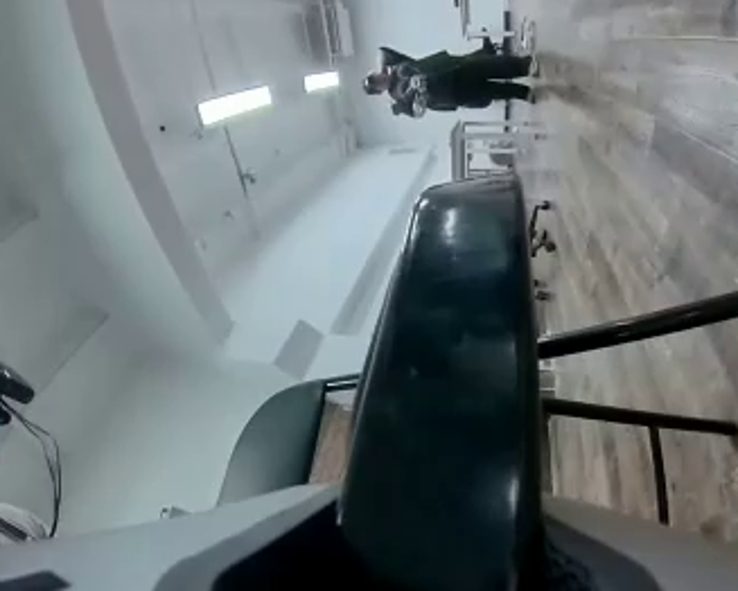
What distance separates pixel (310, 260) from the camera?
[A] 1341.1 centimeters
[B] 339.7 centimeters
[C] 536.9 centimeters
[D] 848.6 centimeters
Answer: B
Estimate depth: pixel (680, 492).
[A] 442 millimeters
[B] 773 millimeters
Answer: A
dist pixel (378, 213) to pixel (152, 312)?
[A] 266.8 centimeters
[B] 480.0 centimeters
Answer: A
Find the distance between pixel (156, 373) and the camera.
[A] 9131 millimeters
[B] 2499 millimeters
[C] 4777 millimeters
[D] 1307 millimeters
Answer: B
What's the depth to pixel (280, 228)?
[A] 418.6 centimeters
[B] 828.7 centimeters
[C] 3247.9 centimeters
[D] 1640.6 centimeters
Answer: A
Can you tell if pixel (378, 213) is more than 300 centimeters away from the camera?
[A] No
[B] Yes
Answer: B
